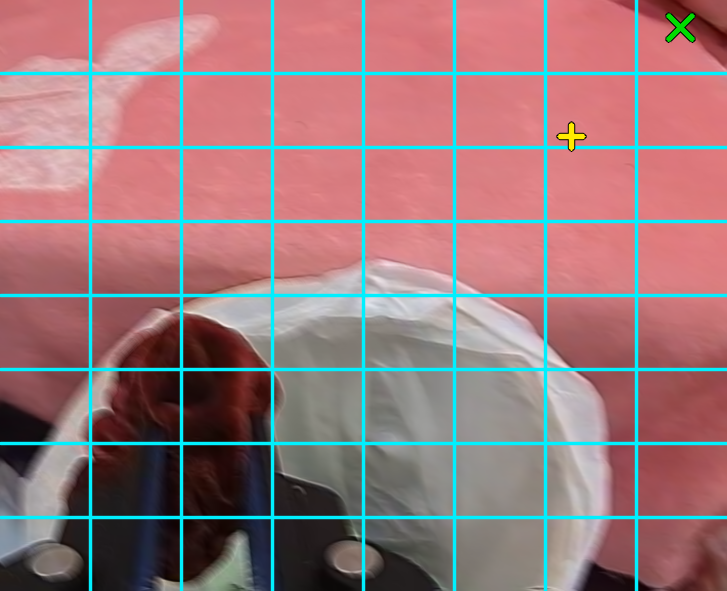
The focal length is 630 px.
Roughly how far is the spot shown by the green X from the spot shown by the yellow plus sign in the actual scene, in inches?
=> 9.8 inches
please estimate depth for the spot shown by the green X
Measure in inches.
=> 19.6 inches
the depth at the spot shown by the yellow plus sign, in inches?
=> 15.0 inches
